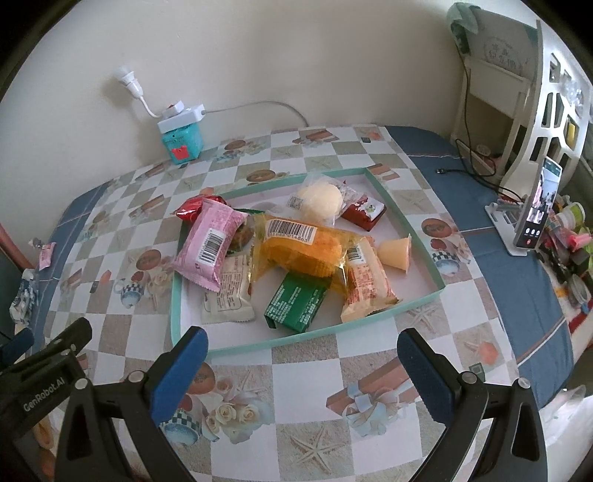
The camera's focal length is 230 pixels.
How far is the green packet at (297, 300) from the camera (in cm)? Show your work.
True size: about 4.4 cm
Endpoints: (277, 290), (316, 311)
Size in the image = sqrt((316 - 277)^2 + (311 - 290)^2) = 44 px
Distance from the camera = focal length * true size / size in the image = 230 * 4.4 / 44 = 23.0 cm
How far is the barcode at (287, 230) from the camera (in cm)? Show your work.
True size: about 4.5 cm
Endpoints: (267, 227), (314, 235)
Size in the image = sqrt((314 - 267)^2 + (235 - 227)^2) = 48 px
Distance from the camera = focal length * true size / size in the image = 230 * 4.5 / 48 = 21.6 cm
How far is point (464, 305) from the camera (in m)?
0.222
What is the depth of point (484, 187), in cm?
35.0
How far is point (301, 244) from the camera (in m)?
0.197
